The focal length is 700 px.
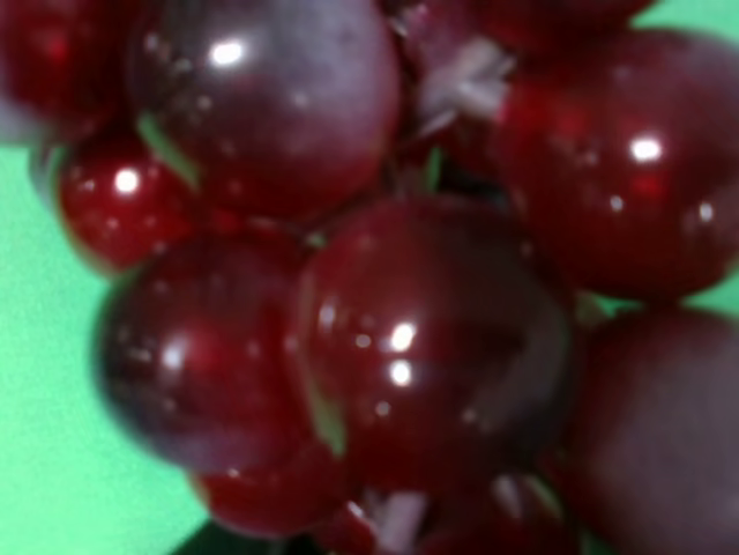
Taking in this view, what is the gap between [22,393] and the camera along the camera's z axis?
0.140 m

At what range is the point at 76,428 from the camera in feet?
0.458

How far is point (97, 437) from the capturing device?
0.140 metres

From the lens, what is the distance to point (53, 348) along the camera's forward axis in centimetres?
14.1

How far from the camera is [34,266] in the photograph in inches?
5.63

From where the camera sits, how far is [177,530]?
0.137 metres

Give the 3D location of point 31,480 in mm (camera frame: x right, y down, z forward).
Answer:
(-66, 40, 138)

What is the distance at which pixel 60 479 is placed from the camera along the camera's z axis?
13.8 cm

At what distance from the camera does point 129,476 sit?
0.139 metres

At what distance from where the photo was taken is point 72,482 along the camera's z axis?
0.454 feet
